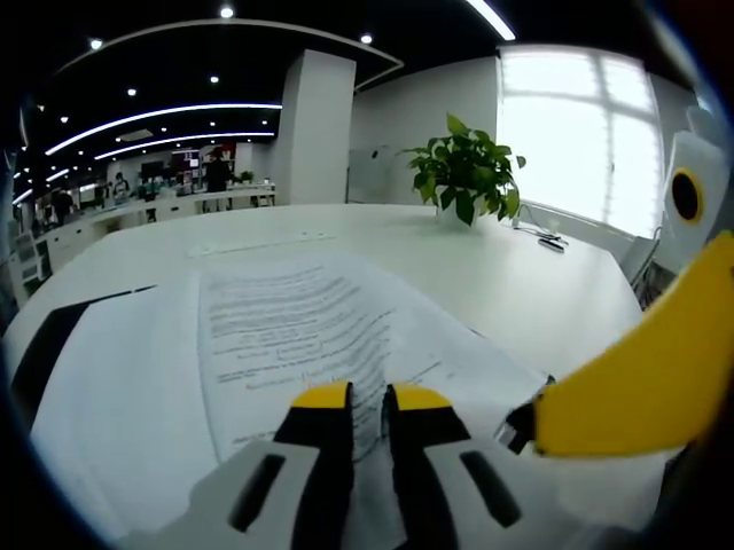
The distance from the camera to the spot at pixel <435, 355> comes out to 0.143m.
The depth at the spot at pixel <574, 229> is 1.482m.
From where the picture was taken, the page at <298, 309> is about 0.187m away.
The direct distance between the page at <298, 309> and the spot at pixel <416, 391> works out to 0.124m.
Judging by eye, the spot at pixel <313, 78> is 2.051m from the camera.
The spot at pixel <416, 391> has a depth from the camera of 0.092m.
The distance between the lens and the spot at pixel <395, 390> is 0.096m.
